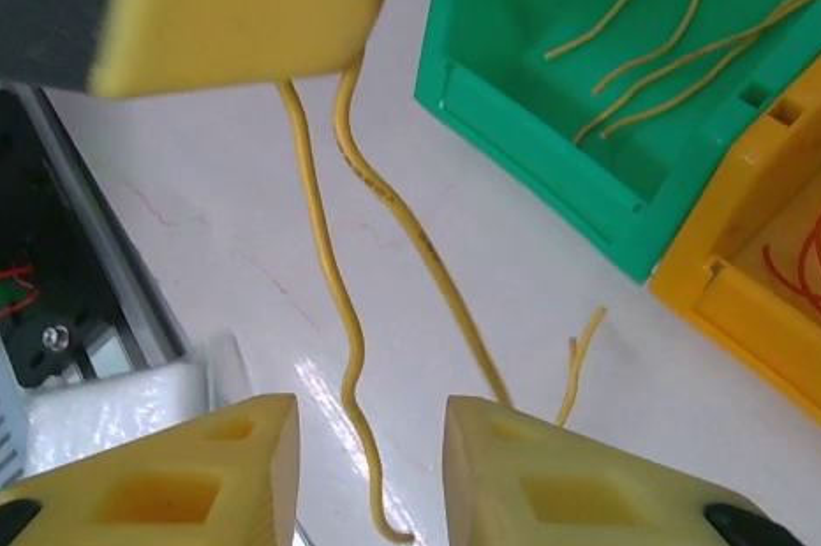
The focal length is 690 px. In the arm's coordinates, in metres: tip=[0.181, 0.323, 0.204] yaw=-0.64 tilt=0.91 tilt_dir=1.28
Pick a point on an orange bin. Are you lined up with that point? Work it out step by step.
Orange bin: pixel (781, 177)
Going straight down, the gripper lands at: (572, 441)
Offset right in the picture ≈ 0.077 m
Offset up in the picture ≈ 0.075 m
Picture right, in the arm's axes = (cos(yaw), sin(yaw)) = (cos(-0.64), sin(-0.64)) = (0.802, -0.597)
Picture up, in the arm's axes = (-sin(yaw), cos(yaw)) = (0.597, 0.802)
Move = offset right × picture right + offset up × picture up = 0.077 × (0.802, -0.597) + 0.075 × (0.597, 0.802) = (0.107, 0.014) m
Goal = tip + move = (0.181, 0.323) + (0.107, 0.014) = (0.288, 0.337) m
Distance to move = √(0.107² + 0.014²) = 0.108 m
Lined up (within 0.02 m)? 0.108 ≥ 0.02, so no
